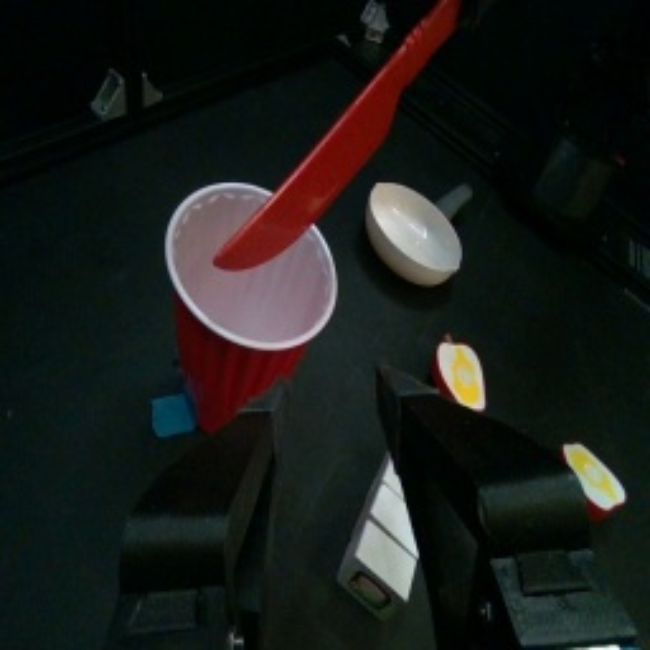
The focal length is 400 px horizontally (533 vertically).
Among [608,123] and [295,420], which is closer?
[295,420]

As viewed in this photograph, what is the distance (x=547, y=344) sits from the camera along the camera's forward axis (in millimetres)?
516

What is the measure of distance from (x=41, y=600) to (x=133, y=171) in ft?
1.020

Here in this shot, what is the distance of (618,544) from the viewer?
374mm

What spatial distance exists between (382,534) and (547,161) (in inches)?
26.98

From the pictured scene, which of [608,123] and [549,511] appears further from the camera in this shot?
[608,123]

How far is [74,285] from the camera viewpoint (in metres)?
0.312

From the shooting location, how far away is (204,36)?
51.4 centimetres

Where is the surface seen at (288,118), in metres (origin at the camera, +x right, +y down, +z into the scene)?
(-0.058, -0.238, 0.600)

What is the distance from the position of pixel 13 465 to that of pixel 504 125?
1.051 metres

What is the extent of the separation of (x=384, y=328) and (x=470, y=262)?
0.211 m

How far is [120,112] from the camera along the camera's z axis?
0.428 meters

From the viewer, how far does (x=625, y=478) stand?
1.410 feet

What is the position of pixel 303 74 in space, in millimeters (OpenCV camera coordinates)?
(-41, -339, 707)

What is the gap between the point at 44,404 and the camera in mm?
257

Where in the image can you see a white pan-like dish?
(415, 229)

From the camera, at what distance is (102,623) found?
0.686 feet
